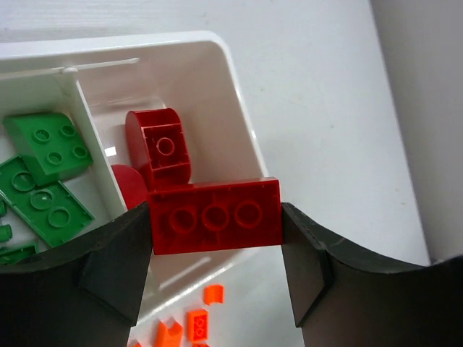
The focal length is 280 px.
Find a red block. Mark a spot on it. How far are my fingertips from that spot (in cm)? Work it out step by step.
Where the fingertips would meet: at (221, 208), depth ≈ 14.9 cm
Red block: at (200, 217), depth ≈ 13.1 cm
Forward = object depth − fingertip depth = 13.1 − 14.9 = -1.8 cm
Right of the fingertips ≈ -0.9 cm
Down from the fingertips ≈ 0.2 cm
Distance = √(forward² + right² + down²) = √((-1.8)² + (-0.9)² + 0.2²) = 2.0 cm
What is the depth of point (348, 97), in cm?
40.7
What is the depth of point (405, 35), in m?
0.466
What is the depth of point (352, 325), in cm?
6.7
